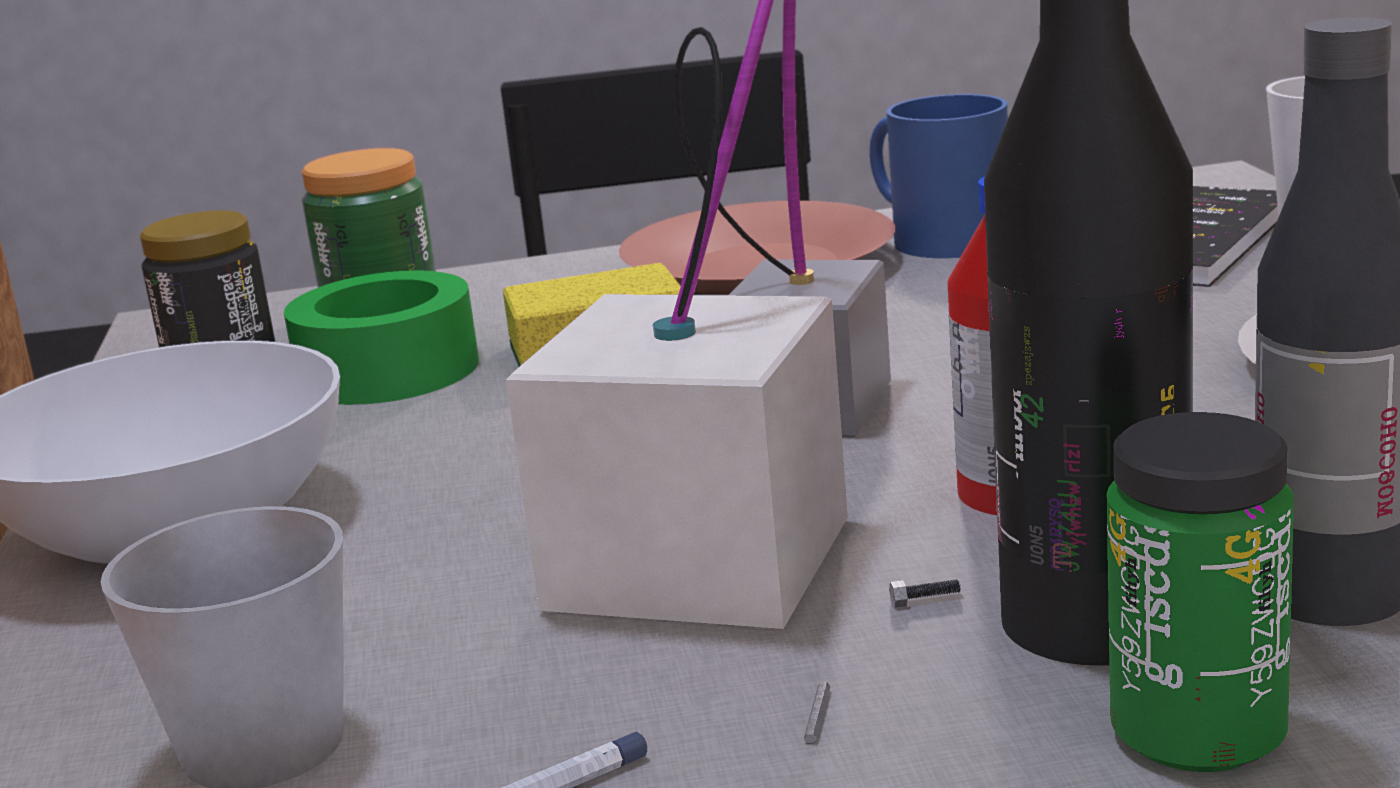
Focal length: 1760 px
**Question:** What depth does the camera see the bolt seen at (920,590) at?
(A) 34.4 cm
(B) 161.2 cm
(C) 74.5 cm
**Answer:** (C)

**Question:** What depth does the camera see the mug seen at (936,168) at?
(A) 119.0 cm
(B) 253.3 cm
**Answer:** (A)

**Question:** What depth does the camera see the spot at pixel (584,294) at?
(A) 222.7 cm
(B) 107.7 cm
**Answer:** (B)

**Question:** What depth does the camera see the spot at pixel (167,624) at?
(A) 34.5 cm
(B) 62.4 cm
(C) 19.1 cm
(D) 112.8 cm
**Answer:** (B)

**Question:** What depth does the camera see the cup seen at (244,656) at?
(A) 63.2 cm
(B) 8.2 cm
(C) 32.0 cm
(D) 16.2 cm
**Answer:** (A)

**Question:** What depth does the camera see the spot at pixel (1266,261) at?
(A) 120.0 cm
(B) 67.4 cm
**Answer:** (B)

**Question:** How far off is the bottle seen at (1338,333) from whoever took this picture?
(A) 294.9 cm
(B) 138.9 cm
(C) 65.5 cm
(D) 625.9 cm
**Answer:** (C)

